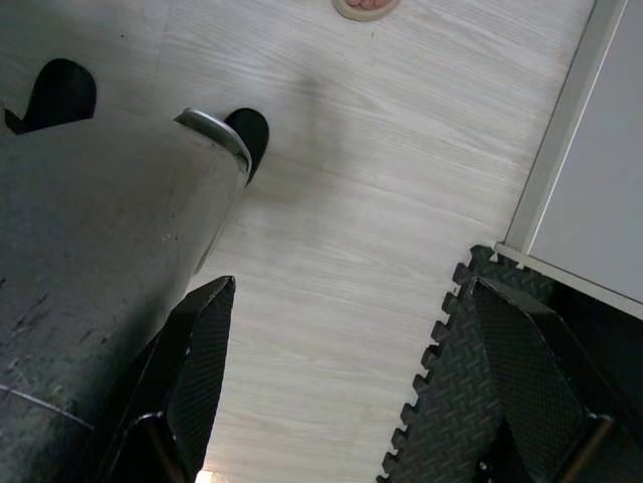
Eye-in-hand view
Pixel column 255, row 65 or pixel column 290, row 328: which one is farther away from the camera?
pixel column 290, row 328

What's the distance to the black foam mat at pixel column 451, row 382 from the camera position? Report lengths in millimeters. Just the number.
703

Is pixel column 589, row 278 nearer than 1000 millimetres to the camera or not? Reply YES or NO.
YES

